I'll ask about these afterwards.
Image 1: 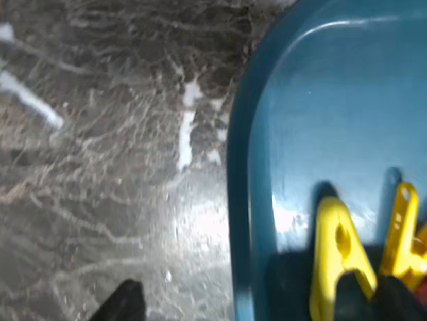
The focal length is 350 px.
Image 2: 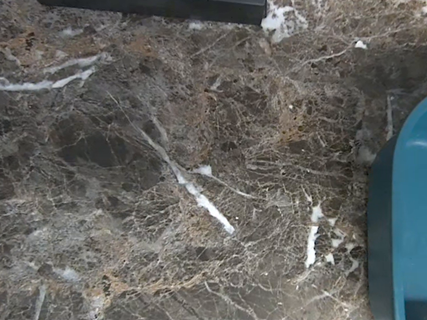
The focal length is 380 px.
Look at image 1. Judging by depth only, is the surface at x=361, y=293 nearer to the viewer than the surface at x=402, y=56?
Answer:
no
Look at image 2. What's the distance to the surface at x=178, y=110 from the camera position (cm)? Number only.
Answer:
26.1
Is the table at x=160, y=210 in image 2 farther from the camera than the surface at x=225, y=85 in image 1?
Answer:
yes
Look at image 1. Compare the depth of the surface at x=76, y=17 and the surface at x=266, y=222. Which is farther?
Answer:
surface at x=266, y=222
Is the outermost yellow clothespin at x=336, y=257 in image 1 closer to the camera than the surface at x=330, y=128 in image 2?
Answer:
yes
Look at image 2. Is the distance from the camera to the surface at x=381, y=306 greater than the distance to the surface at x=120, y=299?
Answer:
no
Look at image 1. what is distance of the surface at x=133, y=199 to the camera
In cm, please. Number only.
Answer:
17.0
